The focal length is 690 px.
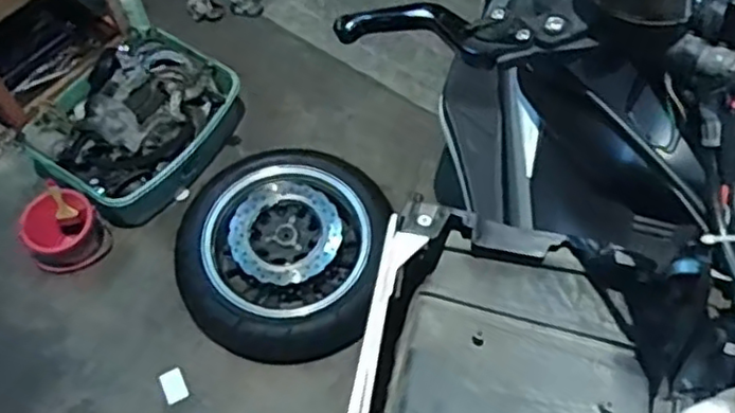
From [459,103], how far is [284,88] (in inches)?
29.34

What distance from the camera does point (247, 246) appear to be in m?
1.50

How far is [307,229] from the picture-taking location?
5.103 feet

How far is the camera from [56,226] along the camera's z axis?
62.27 inches

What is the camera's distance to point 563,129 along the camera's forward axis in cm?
103.1

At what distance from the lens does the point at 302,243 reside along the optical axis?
1543mm

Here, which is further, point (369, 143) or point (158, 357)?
point (369, 143)

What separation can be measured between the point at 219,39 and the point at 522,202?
49.01 inches

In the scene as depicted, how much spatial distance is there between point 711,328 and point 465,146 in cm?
80.1

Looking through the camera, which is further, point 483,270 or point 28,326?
point 28,326

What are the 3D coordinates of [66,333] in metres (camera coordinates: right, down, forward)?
(-0.674, 0.283, 1.555)

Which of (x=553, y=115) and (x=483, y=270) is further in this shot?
(x=553, y=115)

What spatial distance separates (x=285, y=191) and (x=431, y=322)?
41.56 inches

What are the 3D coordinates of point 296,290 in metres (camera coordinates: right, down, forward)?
(-0.164, 0.193, 1.594)

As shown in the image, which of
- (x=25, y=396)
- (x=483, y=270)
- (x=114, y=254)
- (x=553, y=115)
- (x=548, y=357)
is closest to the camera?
(x=548, y=357)

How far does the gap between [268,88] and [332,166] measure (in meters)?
0.43

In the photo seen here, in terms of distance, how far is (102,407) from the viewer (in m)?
1.49

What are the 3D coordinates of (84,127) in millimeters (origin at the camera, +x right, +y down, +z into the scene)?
(-624, -174, 1529)

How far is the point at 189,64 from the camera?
5.493 ft

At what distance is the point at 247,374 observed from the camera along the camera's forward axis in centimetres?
149.5

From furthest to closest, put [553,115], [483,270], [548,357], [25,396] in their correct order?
[25,396]
[553,115]
[483,270]
[548,357]

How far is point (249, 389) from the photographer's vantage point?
1485mm

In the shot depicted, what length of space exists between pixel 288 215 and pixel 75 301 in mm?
526
